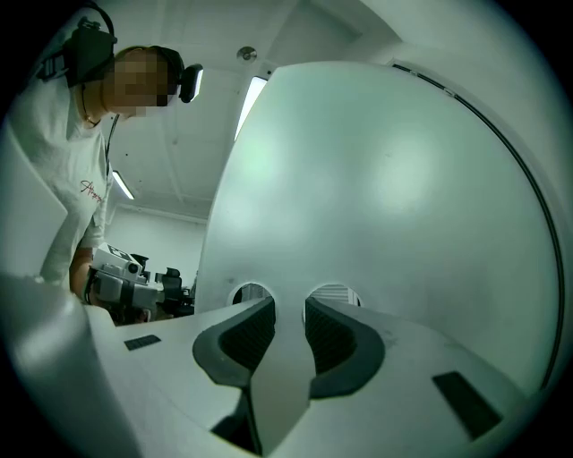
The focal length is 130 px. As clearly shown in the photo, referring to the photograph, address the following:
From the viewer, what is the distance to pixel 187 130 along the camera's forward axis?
182.6cm

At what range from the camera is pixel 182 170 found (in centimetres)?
269.3

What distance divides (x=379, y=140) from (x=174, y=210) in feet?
18.000

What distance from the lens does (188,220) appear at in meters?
3.975

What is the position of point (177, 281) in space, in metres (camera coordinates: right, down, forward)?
(-2.064, 0.975, 2.011)

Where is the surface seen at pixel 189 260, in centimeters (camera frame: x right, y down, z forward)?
(-292.9, 93.5, 342.1)

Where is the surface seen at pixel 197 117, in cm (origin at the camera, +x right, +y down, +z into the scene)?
(-157.6, -193.9, 167.1)

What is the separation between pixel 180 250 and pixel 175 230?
2.670 feet

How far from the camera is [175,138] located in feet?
6.094

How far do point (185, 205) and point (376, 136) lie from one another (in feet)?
17.204

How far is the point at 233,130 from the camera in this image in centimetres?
205.9

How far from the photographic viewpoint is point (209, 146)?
2305 mm

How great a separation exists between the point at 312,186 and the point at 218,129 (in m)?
2.907

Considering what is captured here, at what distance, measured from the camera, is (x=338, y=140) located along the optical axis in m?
0.142

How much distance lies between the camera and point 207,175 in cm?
304.8

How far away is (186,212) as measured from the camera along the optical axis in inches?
153.13
